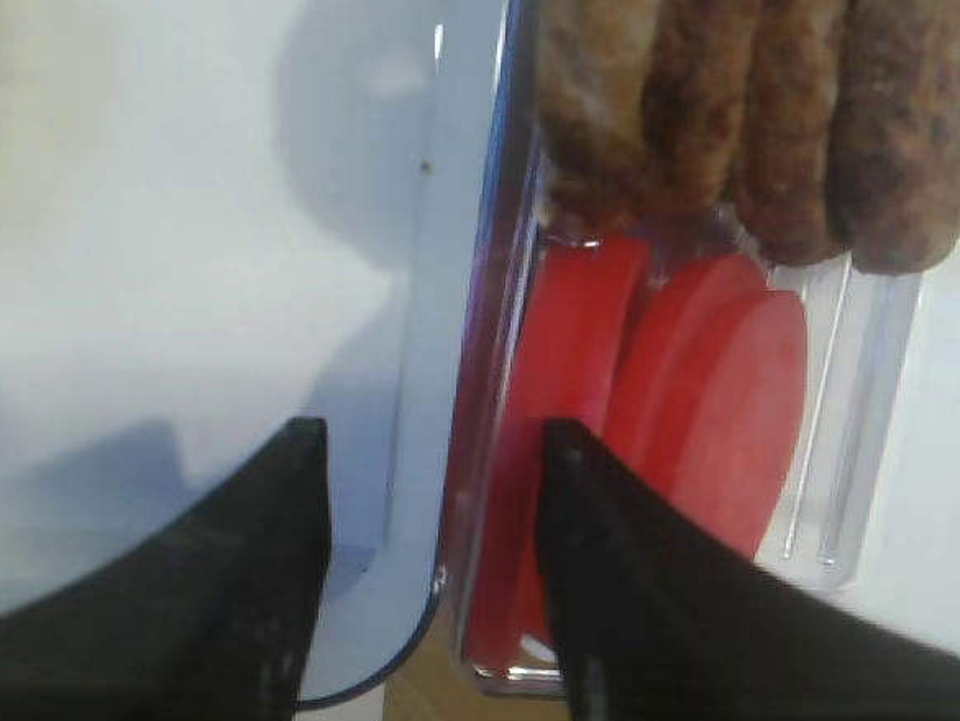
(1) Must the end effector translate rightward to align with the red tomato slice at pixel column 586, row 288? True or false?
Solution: True.
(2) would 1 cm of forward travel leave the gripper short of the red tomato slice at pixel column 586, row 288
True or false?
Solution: True.
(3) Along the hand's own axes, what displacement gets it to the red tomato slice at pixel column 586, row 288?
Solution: Right by 2.6 cm, up by 2.1 cm and forward by 2.7 cm.
